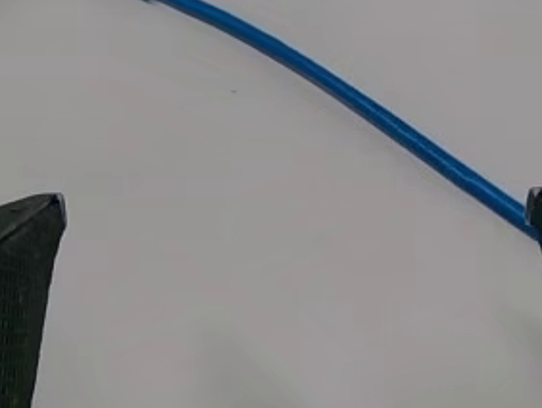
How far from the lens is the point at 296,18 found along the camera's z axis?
0.756ft

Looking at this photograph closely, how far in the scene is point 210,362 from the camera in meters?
0.18

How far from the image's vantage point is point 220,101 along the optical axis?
219mm

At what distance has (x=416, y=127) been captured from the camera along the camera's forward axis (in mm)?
204

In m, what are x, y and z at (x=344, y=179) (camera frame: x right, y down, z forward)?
(0.019, -0.007, 0.199)

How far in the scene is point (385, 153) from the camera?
0.661ft

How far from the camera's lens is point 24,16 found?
0.25 m

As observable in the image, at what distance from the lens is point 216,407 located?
0.17 metres

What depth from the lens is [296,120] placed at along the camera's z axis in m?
0.21

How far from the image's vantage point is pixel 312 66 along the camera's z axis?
21.7cm
